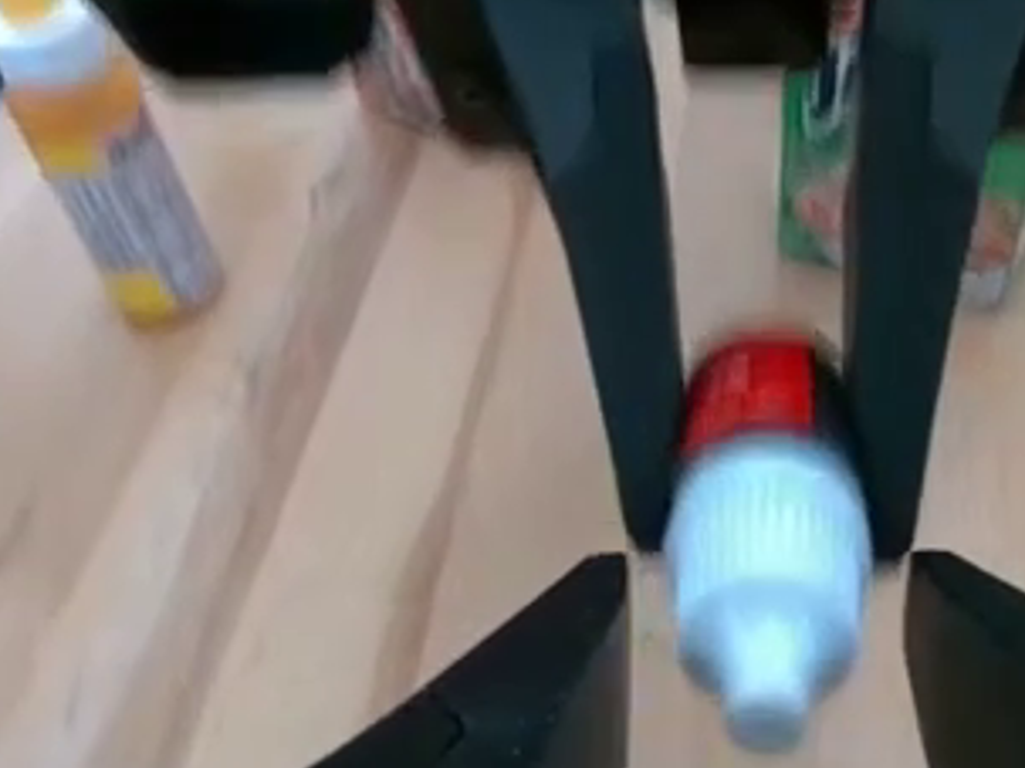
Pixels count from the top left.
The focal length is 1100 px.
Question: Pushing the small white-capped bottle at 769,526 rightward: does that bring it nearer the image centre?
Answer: No.

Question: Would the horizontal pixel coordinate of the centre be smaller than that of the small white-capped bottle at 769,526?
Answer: Yes.

